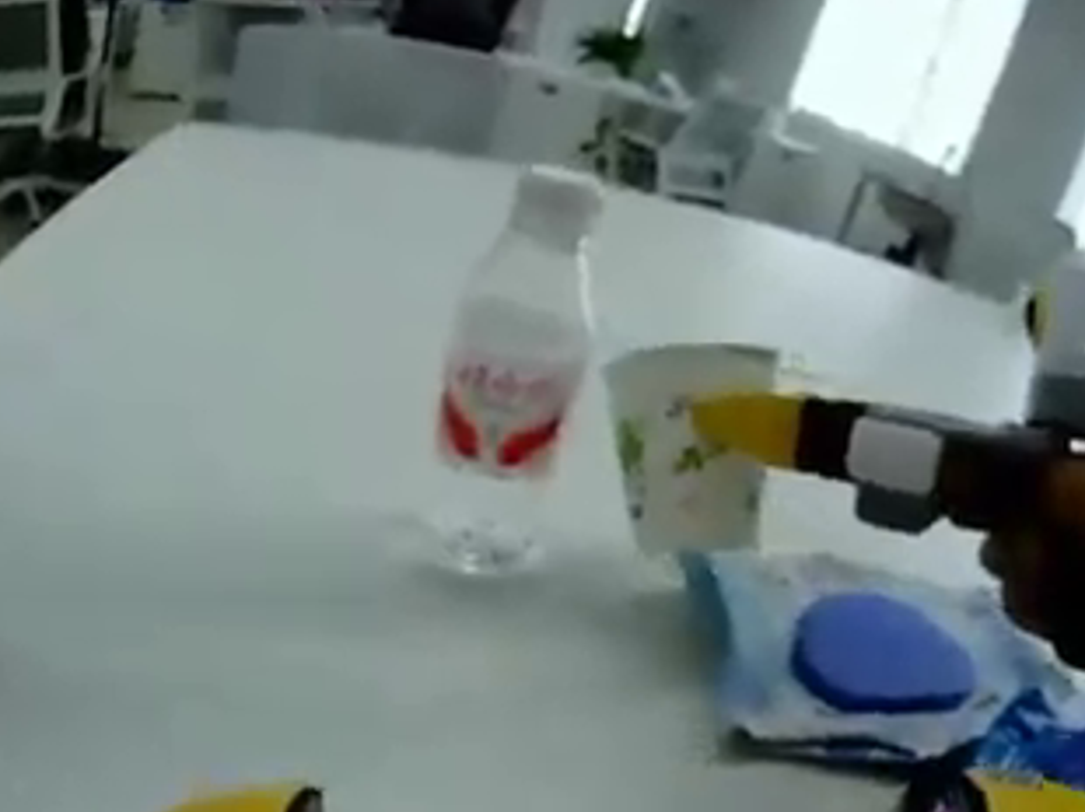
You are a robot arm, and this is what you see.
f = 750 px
Reading the photo row by row from the bottom, which of the paper cup or the white cap @ (x=558, y=201) would you reach first? the paper cup
A horizontal line sweeps up the photo from the bottom edge. Which of the white cap @ (x=558, y=201) or the round blue lid does it touch first? the round blue lid
If the round blue lid is handed over to where the white cap @ (x=558, y=201) sits, which way does it travel in the image, right or left? left
If a detector's box slid from the round blue lid onto the paper cup by mistake, did it slide left or right? left
